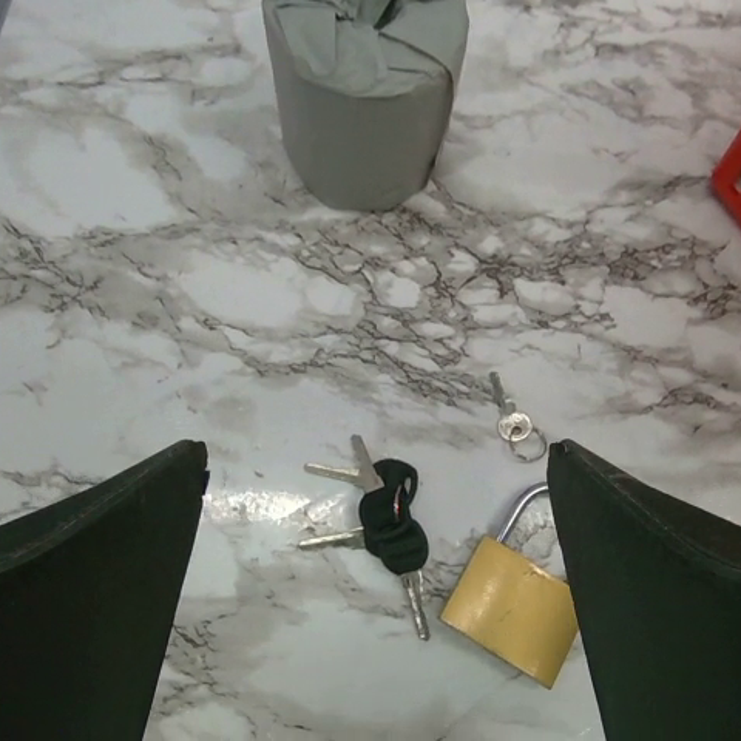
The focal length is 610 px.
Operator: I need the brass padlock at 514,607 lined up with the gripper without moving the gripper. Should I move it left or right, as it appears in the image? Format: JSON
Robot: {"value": "left"}
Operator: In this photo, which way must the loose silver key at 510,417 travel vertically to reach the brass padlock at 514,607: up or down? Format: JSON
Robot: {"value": "down"}
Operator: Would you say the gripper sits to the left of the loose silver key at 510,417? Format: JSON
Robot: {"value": true}
